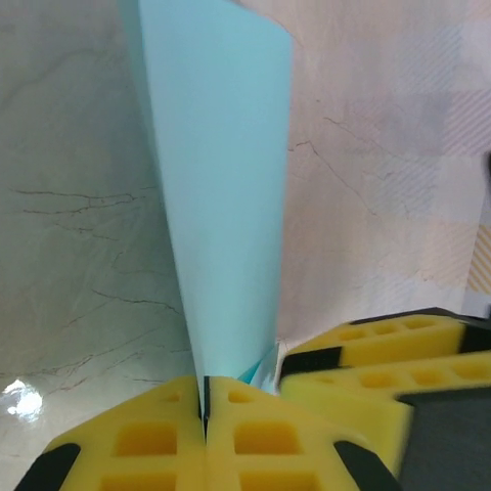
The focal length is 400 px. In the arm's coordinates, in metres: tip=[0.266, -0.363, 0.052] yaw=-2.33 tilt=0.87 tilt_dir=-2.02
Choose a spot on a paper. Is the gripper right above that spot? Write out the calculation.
Paper: pixel (213, 61)
Going straight down, the gripper lands at: (117, 353)
Gap right in the image ~ 0.034 m
Gap up in the image ~ 0.082 m
Image right, in the arm's axes = (cos(yaw), sin(yaw)) = (cos(-2.33), sin(-2.33)) = (-0.688, -0.725)
Image up, in the arm's axes = (-sin(yaw), cos(yaw)) = (0.725, -0.688)
Move = gap right * image right + gap up * image up = 0.034 * (-0.688, -0.725) + 0.082 * (0.725, -0.688) = (0.036, -0.081) m
New position = tip + move = (0.266, -0.363) + (0.036, -0.081) = (0.302, -0.444) m
Distance to move = sqrt(0.036**2 + (-0.081)**2) = 0.089 m
Lined up (within 0.02 m)? 0.089 >= 0.02, so no
